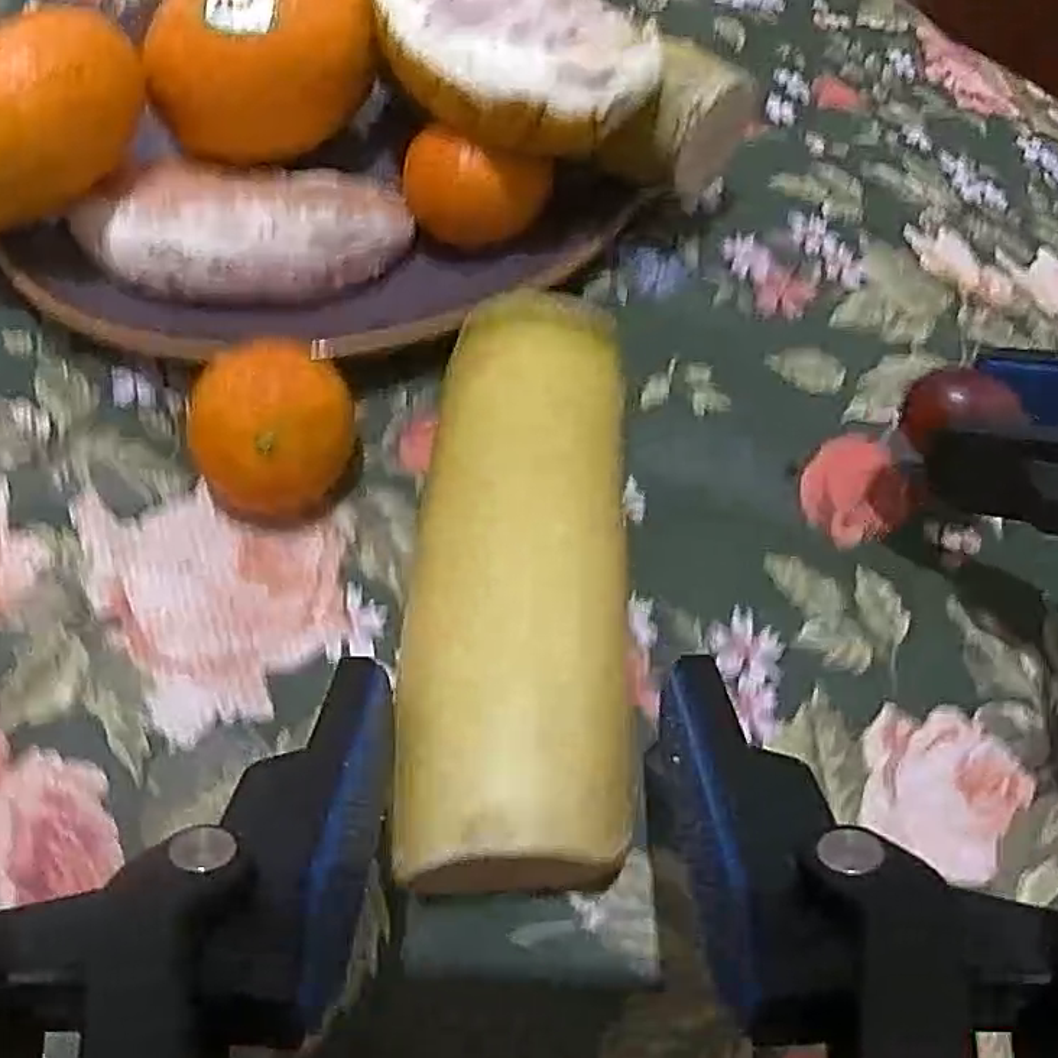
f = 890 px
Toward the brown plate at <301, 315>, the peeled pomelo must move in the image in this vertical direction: down.
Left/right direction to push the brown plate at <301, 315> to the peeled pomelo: right.
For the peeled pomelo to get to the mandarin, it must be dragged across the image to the left.
